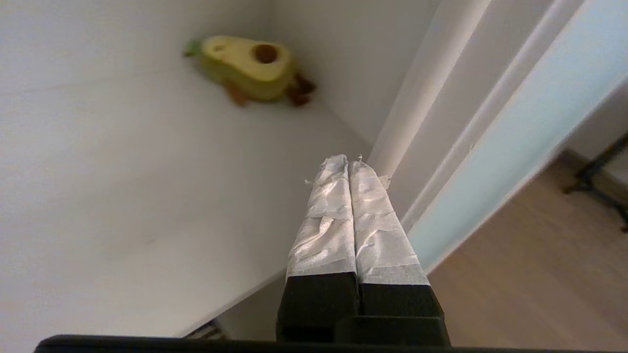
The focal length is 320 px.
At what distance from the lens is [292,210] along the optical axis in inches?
20.89

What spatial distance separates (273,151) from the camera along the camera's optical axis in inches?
25.06

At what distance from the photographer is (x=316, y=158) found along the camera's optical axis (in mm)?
639

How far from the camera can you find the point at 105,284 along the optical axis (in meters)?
0.38

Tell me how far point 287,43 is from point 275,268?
0.58 metres

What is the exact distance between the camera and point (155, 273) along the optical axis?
406 millimetres

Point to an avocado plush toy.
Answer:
[246, 66]

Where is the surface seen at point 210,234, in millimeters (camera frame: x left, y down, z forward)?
(151, 79, 466)

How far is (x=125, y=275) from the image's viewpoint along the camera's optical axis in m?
0.40

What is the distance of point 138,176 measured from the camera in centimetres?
52.2

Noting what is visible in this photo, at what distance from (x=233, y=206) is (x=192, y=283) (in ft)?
0.47

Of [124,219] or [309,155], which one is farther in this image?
[309,155]

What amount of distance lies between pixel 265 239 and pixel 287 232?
0.04m

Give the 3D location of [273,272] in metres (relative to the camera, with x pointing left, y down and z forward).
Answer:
(0.056, 0.127, 0.439)

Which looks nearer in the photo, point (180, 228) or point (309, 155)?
point (180, 228)

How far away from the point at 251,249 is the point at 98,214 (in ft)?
0.74

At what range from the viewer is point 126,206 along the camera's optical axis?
18.68 inches
